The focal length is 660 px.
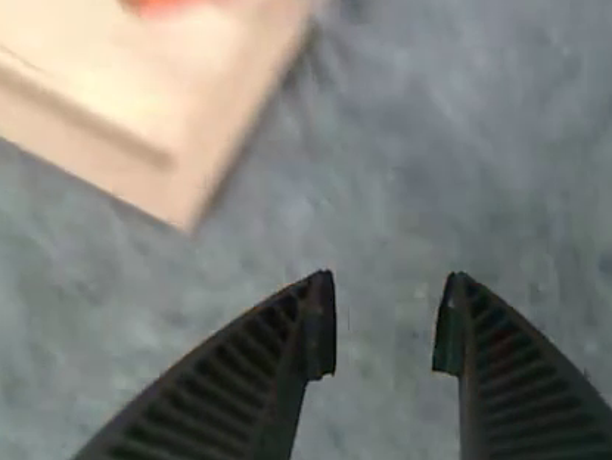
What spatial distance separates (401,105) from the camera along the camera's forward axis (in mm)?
160

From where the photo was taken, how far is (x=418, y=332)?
0.540ft

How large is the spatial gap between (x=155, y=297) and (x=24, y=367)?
33 millimetres

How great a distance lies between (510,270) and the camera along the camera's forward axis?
0.164 metres

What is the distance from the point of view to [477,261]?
16.3cm

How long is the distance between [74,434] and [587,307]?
0.128m

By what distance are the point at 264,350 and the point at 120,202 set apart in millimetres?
70

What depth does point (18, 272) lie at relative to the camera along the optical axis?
0.537 ft

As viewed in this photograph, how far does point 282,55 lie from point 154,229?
5.1 centimetres

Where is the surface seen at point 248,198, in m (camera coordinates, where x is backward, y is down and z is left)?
(-0.162, -0.008, 0.014)

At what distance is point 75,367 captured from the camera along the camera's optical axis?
0.166 meters

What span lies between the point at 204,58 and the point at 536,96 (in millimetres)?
81

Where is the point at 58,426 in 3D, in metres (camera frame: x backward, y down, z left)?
(-0.167, 0.045, 0.057)

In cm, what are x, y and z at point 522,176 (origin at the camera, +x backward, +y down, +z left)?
(-16.2, -1.3, -5.4)

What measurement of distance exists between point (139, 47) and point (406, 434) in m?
0.112

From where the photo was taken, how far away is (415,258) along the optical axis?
6.42 inches

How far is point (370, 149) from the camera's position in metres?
0.161

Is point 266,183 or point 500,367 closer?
point 500,367

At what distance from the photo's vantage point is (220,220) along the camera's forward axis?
0.163 metres

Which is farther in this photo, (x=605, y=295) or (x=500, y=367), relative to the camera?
(x=605, y=295)
